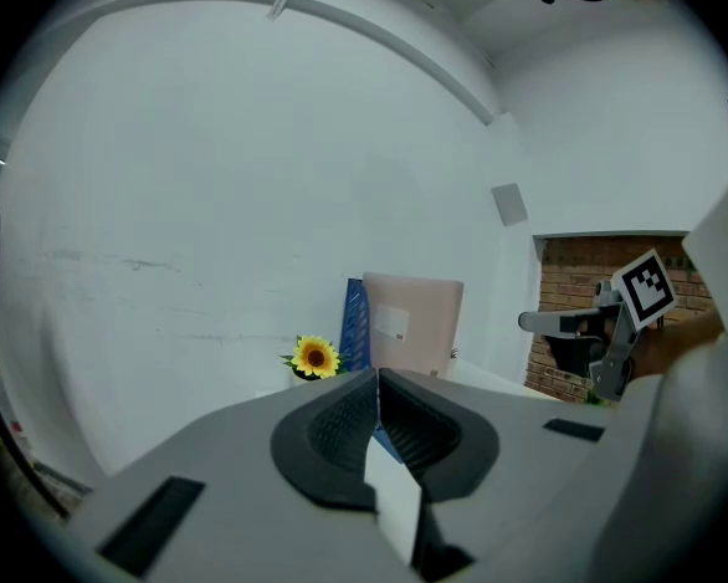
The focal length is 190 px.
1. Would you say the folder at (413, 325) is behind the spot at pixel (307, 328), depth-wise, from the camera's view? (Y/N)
N.
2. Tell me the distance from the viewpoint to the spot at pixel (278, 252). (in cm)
41.1 cm.
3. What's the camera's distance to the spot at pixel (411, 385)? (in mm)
88 mm.
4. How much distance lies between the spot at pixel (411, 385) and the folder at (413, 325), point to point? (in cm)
23.5 cm.
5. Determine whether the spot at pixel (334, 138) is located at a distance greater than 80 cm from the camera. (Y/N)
N.
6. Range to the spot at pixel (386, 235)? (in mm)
535 mm.
